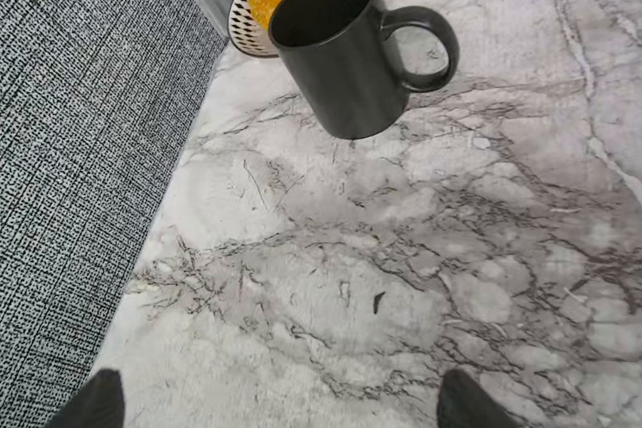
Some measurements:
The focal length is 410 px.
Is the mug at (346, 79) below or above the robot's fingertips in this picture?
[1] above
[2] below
1
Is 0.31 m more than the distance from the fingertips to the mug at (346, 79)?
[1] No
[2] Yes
2
